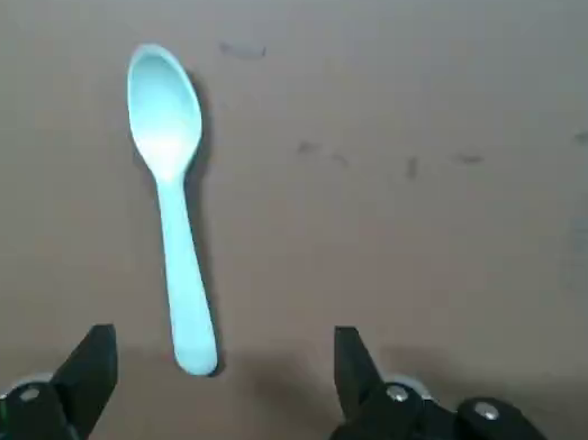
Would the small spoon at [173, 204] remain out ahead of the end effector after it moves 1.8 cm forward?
yes
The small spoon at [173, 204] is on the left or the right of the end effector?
left
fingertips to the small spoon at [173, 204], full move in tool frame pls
2.7 cm to the left, 4.0 cm up, 4.3 cm forward
